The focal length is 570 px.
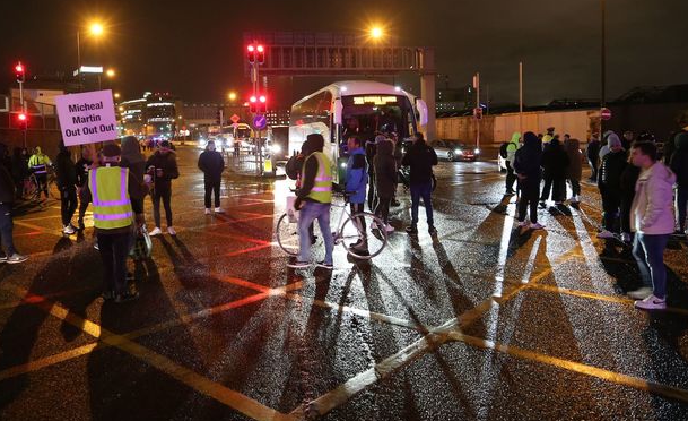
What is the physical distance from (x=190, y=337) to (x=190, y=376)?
911 millimetres

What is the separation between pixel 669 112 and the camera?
1568 inches

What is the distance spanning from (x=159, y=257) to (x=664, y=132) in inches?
1603

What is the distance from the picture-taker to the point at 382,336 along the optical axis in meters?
5.26

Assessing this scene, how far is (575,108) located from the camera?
50.5 m

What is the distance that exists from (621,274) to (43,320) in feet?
22.8

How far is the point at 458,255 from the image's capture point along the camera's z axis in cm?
866

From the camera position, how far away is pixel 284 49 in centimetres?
4223

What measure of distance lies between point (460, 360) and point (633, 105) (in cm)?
4344

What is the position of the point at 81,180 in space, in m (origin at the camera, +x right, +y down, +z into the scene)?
(-5.47, -0.62, 11.75)

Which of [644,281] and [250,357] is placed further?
[644,281]

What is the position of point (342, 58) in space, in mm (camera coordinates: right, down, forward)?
(-89, -11502, 42903)

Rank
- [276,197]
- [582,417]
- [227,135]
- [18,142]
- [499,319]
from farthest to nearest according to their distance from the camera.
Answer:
1. [227,135]
2. [18,142]
3. [276,197]
4. [499,319]
5. [582,417]

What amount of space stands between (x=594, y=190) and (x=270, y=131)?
69.3 ft

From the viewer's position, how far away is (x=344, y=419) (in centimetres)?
375

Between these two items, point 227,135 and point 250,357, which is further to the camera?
point 227,135

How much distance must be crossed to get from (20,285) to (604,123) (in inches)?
1674

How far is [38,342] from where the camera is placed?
208 inches

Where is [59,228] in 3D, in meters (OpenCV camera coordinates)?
(-6.19, 0.38, 12.24)

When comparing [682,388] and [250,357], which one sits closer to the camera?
[682,388]

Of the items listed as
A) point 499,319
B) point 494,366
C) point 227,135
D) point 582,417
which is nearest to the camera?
point 582,417

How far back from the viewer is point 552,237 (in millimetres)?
10000

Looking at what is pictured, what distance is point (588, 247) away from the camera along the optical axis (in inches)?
358
